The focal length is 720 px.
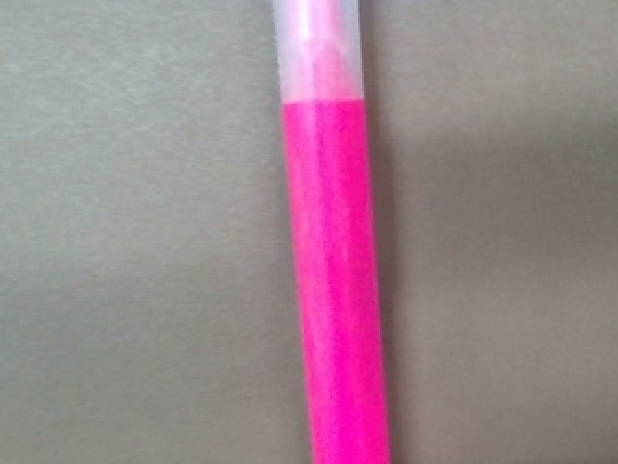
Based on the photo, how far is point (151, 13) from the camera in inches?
5.83

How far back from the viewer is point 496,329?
0.14 meters

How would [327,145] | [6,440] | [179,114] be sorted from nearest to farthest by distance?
[327,145] → [179,114] → [6,440]

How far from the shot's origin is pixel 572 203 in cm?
13.5

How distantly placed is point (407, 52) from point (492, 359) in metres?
0.06

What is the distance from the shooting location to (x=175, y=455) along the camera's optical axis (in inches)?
6.38

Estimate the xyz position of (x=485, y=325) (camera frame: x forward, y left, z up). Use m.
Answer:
(0.142, -0.036, -0.019)

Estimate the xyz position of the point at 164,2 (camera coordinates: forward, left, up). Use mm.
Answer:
(147, 27, 44)

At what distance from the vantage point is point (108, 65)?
152mm

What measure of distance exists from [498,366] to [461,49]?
6.3 centimetres

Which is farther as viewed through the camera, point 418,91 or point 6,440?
point 6,440

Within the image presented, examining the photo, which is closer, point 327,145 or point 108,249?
point 327,145

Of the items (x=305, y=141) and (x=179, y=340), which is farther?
(x=179, y=340)

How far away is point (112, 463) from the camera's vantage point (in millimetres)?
166

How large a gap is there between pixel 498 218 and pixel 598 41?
1.47 inches

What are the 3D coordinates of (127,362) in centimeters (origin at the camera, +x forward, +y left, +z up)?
(16.1, 3.9, -2.9)

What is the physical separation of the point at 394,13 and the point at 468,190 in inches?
1.41

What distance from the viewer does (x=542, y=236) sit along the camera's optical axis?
0.14m

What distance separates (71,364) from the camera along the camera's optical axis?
0.539 ft

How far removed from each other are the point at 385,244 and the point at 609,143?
4.7cm

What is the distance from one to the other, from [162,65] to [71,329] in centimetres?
6.0

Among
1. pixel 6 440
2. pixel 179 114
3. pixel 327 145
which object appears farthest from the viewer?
pixel 6 440

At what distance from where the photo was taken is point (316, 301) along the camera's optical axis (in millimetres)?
135
